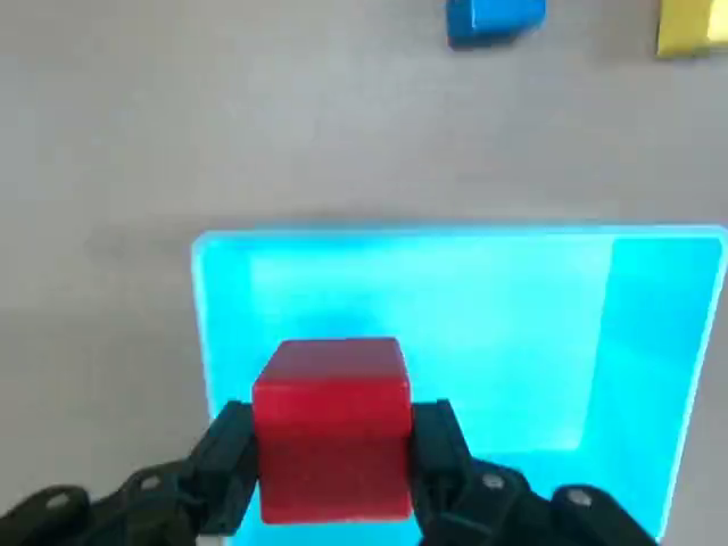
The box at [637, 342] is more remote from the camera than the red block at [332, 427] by 8.6 in.
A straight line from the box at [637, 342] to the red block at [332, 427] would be 12.3 in long.
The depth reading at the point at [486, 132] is 13.2 in.
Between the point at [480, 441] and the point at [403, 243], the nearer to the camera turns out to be the point at [403, 243].
